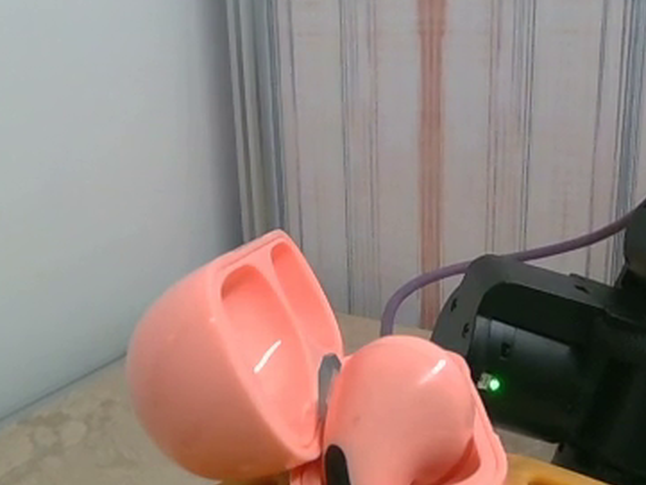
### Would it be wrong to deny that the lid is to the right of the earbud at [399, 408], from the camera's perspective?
No

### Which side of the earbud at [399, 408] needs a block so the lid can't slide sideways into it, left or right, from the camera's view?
Left

